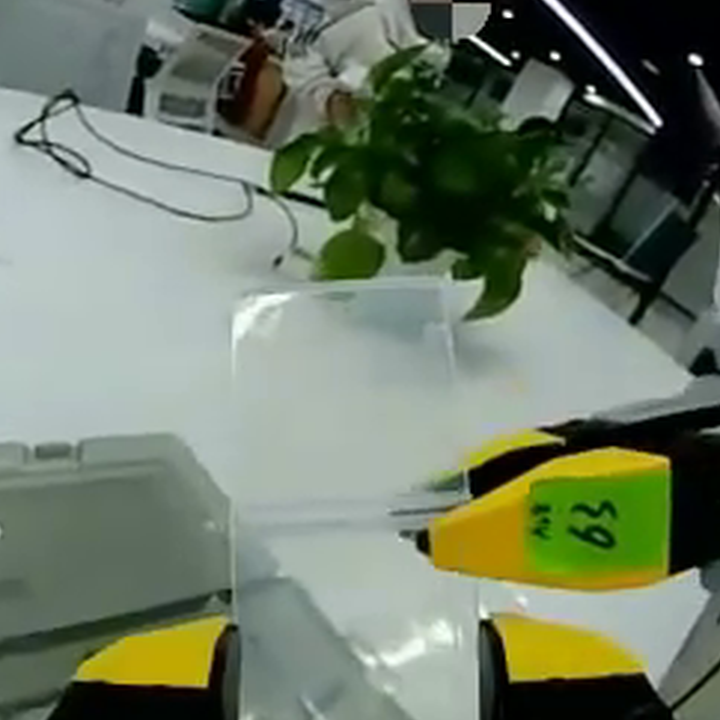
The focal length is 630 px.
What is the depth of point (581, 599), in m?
0.46
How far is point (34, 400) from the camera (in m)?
0.36
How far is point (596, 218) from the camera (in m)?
4.99
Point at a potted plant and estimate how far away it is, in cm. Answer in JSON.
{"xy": [435, 188], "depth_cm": 63.8}
